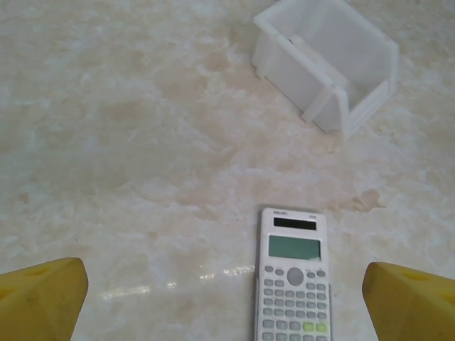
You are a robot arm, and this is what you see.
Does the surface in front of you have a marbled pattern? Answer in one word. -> Yes
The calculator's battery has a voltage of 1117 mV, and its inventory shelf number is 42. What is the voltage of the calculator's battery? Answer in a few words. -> 1117 mV
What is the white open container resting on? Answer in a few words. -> The marbled surface
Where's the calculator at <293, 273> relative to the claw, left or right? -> Relative to my fingers, the calculator at <293, 273> is on my right.
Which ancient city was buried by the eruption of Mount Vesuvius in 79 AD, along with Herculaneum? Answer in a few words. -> Pompeii
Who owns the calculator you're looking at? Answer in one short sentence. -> I can't tell who owns it from the photo.
